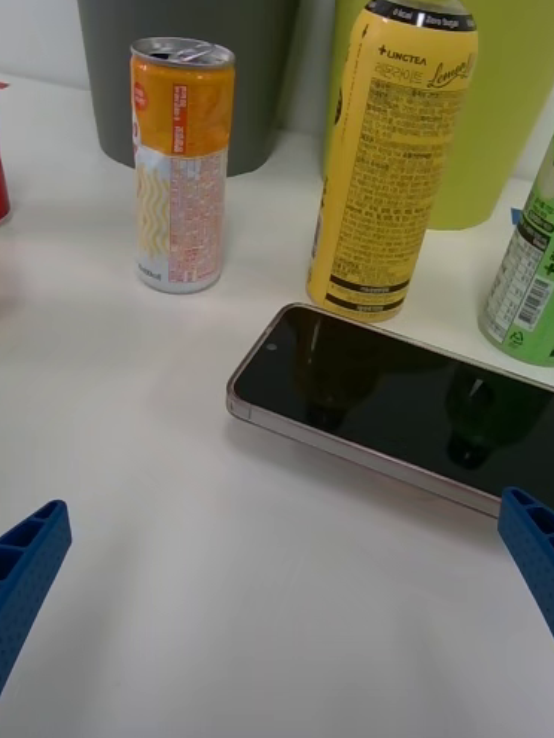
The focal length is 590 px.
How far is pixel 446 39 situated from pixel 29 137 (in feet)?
1.296

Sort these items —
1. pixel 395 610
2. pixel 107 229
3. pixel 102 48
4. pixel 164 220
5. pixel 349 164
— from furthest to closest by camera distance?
pixel 102 48 → pixel 107 229 → pixel 164 220 → pixel 349 164 → pixel 395 610

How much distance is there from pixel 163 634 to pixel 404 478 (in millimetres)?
103

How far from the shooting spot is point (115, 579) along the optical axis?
0.705 ft

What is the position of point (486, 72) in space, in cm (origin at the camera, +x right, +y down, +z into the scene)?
(14.4, -20.4, 38.7)

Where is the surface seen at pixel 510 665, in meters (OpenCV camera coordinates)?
(0.082, 0.104, 0.208)

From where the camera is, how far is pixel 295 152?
561mm

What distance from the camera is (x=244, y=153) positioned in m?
0.496

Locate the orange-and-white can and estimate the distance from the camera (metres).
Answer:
[180, 162], 0.298 metres

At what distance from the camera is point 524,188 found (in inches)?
22.26

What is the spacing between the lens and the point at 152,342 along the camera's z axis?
31.7 cm

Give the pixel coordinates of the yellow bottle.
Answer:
(390, 125)

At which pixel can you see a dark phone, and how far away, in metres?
(428,420), 0.242 metres

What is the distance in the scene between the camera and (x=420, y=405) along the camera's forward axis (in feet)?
0.817

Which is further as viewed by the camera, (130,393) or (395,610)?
(130,393)

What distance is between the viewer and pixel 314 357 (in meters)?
0.264

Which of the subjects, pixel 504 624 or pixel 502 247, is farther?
pixel 502 247

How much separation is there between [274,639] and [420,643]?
5.2 cm

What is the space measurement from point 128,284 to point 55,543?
24.1 centimetres

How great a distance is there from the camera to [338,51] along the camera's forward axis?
1.413 ft
